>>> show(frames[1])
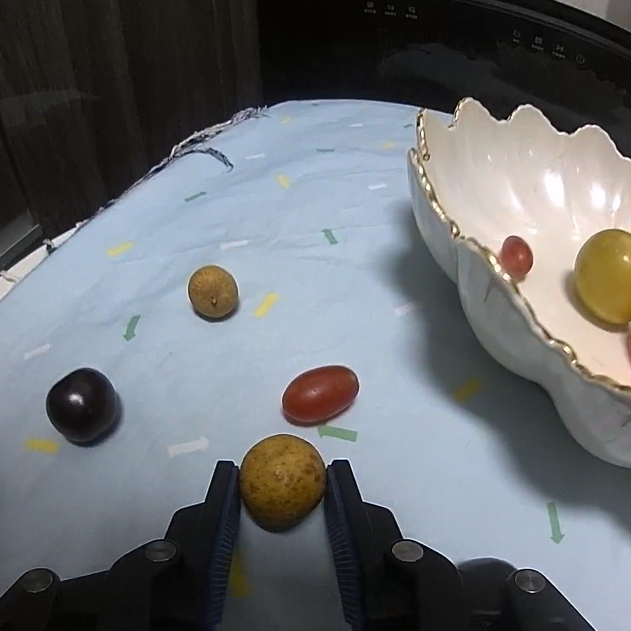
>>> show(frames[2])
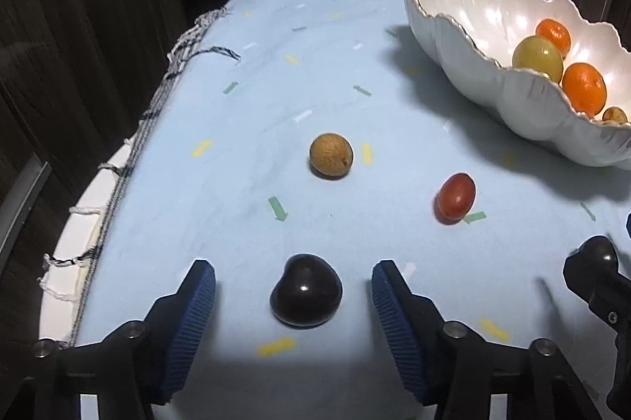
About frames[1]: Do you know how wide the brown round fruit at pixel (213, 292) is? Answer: approx. 22 millimetres
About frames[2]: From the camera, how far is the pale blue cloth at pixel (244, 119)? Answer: approx. 206 millimetres
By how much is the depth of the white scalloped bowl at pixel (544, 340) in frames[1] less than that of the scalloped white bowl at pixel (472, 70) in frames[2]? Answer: 63 millimetres
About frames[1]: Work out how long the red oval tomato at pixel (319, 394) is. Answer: approx. 30 millimetres
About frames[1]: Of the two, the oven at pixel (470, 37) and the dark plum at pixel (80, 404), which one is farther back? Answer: the oven
